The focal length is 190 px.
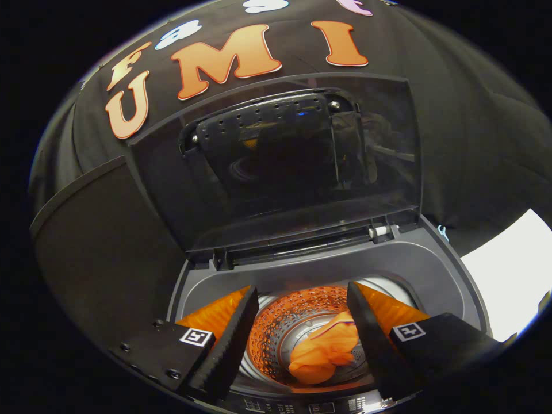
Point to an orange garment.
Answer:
(324,351)

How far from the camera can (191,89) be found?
0.505 m

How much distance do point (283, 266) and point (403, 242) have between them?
0.158m

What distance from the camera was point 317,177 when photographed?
22.8cm

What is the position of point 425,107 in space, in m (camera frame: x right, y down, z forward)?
(0.554, -0.465, 0.452)

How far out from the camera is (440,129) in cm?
47.9

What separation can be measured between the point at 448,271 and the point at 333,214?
0.175 m

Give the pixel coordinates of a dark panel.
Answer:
(100, 242)

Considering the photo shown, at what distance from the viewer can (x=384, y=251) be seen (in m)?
0.204

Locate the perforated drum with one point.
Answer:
(295, 322)

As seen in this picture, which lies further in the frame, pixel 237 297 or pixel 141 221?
pixel 141 221

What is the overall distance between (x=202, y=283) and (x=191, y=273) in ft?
0.132

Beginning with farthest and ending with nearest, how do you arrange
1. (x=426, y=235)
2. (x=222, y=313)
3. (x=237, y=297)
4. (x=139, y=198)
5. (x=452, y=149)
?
(x=452, y=149) → (x=139, y=198) → (x=426, y=235) → (x=237, y=297) → (x=222, y=313)

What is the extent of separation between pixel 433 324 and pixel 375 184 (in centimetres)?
21.0

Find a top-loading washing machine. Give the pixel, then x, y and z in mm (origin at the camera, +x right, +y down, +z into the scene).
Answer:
(433, 269), at (184, 84, 153)

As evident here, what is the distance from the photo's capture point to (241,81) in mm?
502

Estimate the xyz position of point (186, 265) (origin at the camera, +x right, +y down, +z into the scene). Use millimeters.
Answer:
(-154, 109, 276)

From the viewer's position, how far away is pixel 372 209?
23.5 cm

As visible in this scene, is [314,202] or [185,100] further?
[185,100]

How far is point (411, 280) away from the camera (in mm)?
181

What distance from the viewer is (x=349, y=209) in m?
0.241
